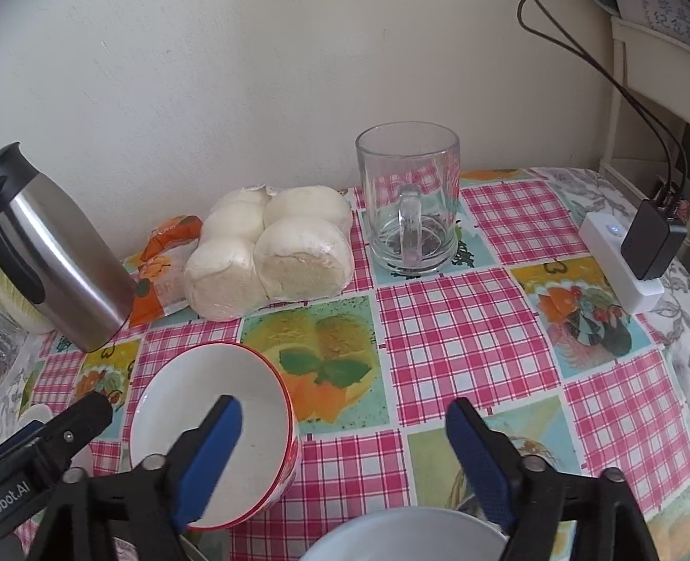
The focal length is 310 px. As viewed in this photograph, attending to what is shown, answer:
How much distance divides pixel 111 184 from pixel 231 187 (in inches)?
7.78

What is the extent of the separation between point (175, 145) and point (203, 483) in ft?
1.35

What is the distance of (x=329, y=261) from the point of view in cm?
23.0

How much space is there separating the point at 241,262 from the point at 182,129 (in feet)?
0.82

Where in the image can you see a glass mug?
(409, 200)

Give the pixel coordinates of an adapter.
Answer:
(649, 240)

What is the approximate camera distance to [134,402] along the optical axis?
0.23 metres

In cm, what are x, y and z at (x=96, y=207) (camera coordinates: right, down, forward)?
(-39.4, -13.1, 37.2)

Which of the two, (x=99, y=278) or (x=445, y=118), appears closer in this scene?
(x=99, y=278)

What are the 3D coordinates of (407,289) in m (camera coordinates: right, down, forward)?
(0.054, 0.007, 0.262)

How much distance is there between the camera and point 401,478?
6.28 inches

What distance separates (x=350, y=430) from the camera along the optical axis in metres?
0.19

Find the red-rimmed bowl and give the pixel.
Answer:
[183,403]

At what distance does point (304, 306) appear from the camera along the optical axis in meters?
0.27

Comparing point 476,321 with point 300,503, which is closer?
point 300,503

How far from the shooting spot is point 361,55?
0.30m

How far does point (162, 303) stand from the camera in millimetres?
275

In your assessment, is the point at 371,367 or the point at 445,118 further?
the point at 445,118

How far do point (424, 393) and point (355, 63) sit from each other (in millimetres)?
360

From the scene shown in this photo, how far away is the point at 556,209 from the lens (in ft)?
0.97
